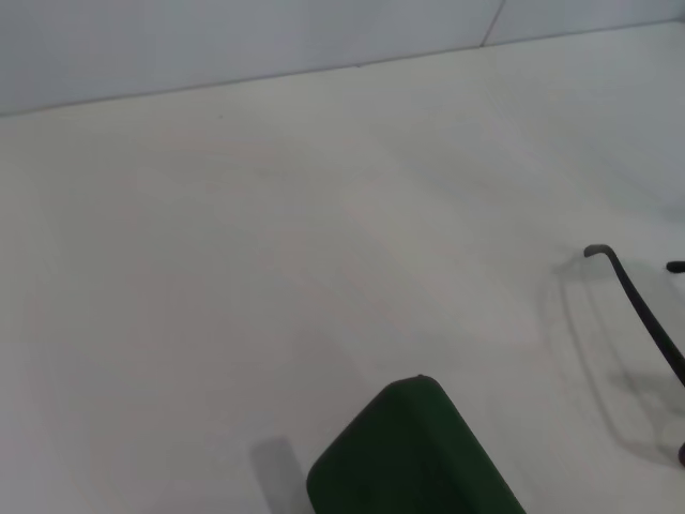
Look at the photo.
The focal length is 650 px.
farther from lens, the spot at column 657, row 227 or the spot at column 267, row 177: the spot at column 657, row 227
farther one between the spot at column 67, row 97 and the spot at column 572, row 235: the spot at column 572, row 235
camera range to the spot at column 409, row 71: 0.52 m
